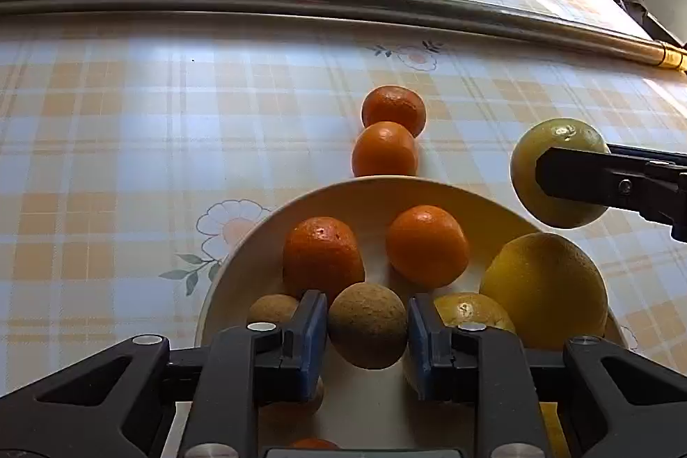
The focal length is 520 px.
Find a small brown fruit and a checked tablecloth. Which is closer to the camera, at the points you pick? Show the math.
Small brown fruit: at (367, 324), depth ≈ 13.2 cm
Checked tablecloth: at (61, 163), depth ≈ 23.3 cm
Compare the depths: 13.2 < 23.3
Closer: small brown fruit
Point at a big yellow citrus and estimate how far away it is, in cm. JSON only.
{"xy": [543, 291], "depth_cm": 20.2}
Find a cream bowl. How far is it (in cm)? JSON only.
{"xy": [235, 278], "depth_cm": 19.6}
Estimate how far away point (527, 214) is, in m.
0.302
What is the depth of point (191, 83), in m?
0.297
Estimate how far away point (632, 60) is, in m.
0.505
